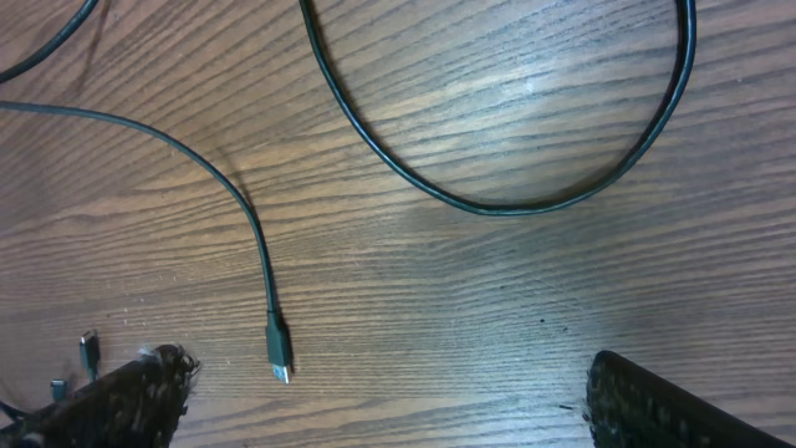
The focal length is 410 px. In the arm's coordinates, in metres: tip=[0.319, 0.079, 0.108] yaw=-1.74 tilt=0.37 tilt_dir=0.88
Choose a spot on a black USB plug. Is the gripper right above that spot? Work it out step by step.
Black USB plug: pixel (277, 335)
Where the gripper would land: (469, 237)
Offset right in the picture ≈ -0.116 m
Offset up in the picture ≈ -0.076 m
Picture right, in the arm's axes = (cos(yaw), sin(yaw)) = (cos(-1.74), sin(-1.74)) = (-0.168, -0.986)
Picture up, in the arm's axes = (-sin(yaw), cos(yaw)) = (0.986, -0.168)
Move = offset right × picture right + offset up × picture up = -0.116 × (-0.168, -0.986) + (-0.076) × (0.986, -0.168) = (-0.055, 0.127) m
Goal = tip + move = (0.319, 0.079) + (-0.055, 0.127) = (0.264, 0.206) m
Length of the move = √((-0.055)² + 0.127²) = 0.138 m
Lined up (within 0.02 m)? 0.138 ≥ 0.02, so no
